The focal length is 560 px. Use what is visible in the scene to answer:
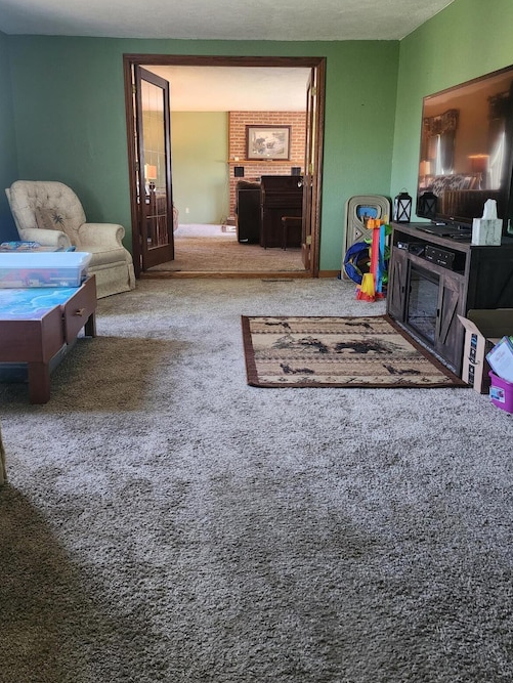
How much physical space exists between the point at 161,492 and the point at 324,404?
975mm

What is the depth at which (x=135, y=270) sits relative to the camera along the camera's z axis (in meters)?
5.77

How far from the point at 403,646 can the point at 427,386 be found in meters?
1.69

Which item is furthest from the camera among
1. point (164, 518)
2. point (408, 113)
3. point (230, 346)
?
point (408, 113)

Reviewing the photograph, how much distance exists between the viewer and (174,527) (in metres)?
1.69

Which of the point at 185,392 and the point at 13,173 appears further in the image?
the point at 13,173

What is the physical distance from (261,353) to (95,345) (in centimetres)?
102

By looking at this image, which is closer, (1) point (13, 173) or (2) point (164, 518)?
(2) point (164, 518)

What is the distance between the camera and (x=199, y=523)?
67.3 inches

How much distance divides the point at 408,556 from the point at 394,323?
2.60 meters

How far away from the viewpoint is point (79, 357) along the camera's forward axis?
3.18 metres

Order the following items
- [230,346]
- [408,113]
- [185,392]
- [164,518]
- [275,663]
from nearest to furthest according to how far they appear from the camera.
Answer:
[275,663]
[164,518]
[185,392]
[230,346]
[408,113]

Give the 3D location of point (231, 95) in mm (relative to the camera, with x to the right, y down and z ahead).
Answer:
(-390, -3900, 8723)

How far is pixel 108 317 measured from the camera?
13.4 ft

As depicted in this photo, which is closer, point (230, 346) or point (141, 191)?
point (230, 346)

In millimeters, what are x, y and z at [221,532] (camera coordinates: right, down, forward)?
(-102, 555, 1667)

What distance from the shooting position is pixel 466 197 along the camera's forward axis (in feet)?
11.0

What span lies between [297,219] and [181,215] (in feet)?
13.4

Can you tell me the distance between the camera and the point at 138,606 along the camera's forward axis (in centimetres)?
139

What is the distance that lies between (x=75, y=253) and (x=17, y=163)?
2556 millimetres

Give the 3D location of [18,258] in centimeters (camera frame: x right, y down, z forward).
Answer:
(-144, -50, 338)

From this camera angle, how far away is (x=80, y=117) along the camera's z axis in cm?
535

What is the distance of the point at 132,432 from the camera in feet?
7.54
